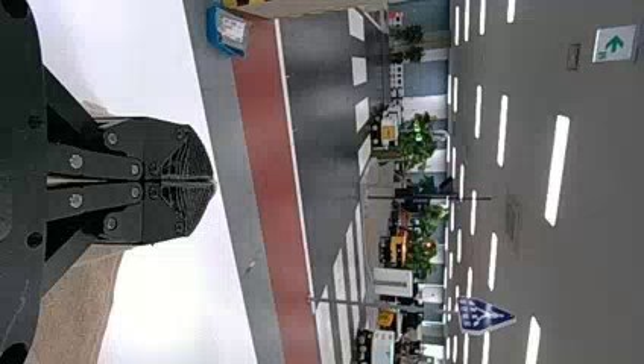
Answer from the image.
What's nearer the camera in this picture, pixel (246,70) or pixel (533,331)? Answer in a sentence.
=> From the camera's viewpoint, the closer of pixel (246,70) and pixel (533,331) is pixel (246,70).
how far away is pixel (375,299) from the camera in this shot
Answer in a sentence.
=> The depth of pixel (375,299) is 7.93 meters.
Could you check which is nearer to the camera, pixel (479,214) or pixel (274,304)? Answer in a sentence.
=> Of pixel (479,214) and pixel (274,304), nearest the camera position is pixel (274,304).
